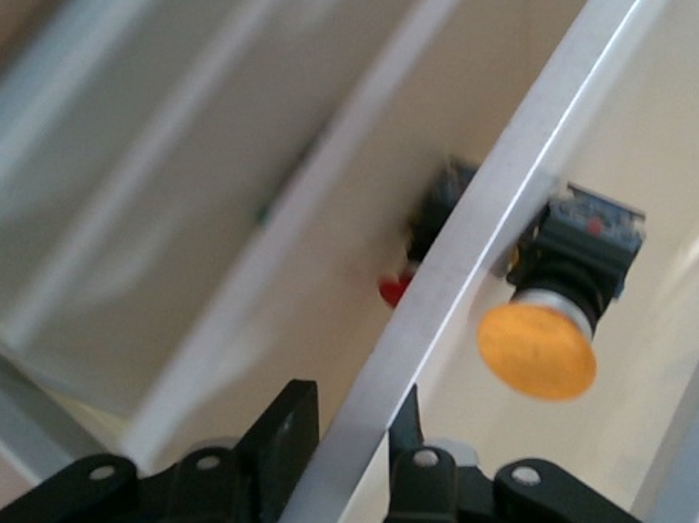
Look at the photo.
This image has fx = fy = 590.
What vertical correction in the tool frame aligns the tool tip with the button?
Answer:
14 mm up.
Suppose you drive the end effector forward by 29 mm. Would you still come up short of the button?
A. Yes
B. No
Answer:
B
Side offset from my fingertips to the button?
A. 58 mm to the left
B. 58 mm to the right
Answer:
B
